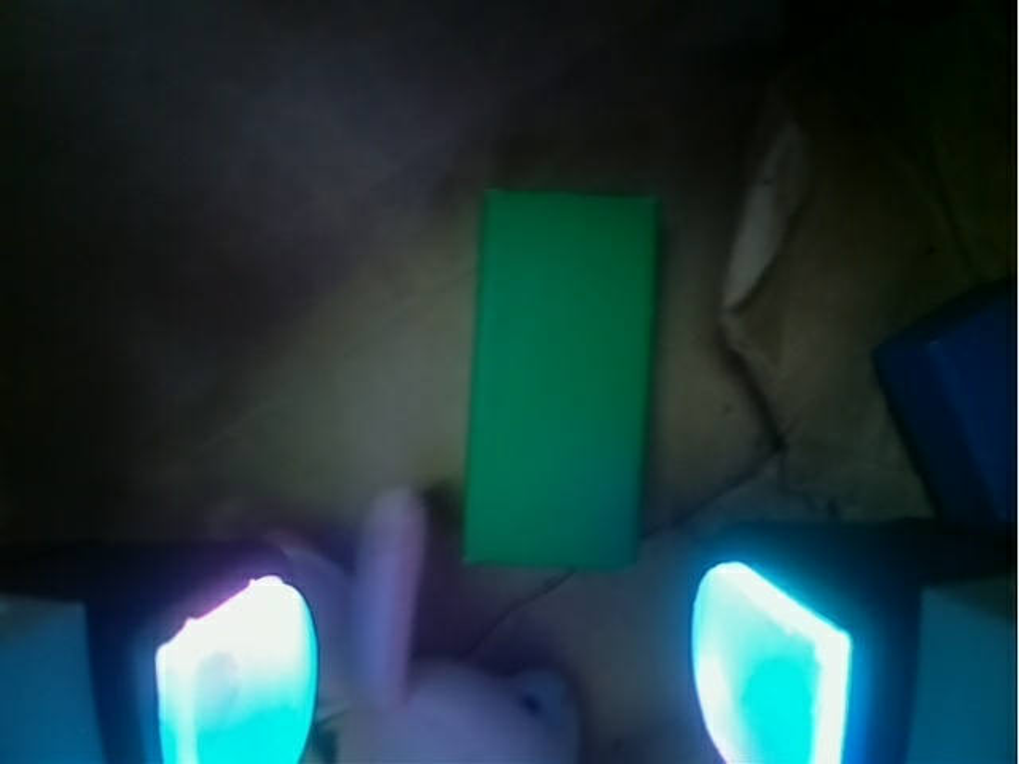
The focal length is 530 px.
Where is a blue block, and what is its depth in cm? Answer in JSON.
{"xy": [954, 408], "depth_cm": 7.3}
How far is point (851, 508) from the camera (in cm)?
8.4
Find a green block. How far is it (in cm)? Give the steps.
Location: (561, 378)
Edge pixels: (550, 569), (572, 192)
Size in the image = √((572 - 550)² + (569 - 192)²) = 378 px
Real size ≈ 5.5 cm
Distance = focal length · real size / size in the image = 530 · 5.5 / 378 = 7.7 cm
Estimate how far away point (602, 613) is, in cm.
8.5
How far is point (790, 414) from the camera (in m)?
0.085
